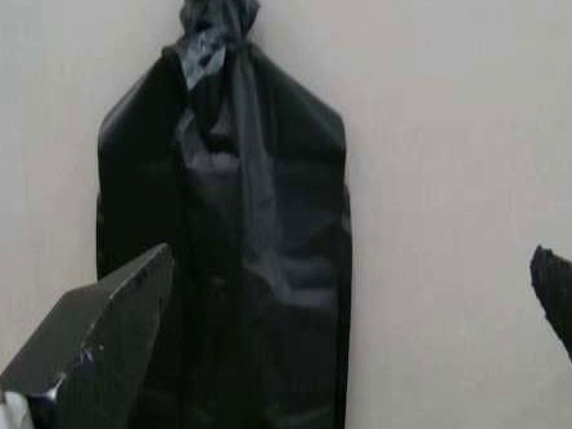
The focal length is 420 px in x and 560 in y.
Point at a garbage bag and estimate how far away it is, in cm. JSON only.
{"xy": [223, 154], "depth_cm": 42.5}
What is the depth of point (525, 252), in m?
0.474
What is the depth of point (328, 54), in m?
0.457
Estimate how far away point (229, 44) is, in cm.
41.3
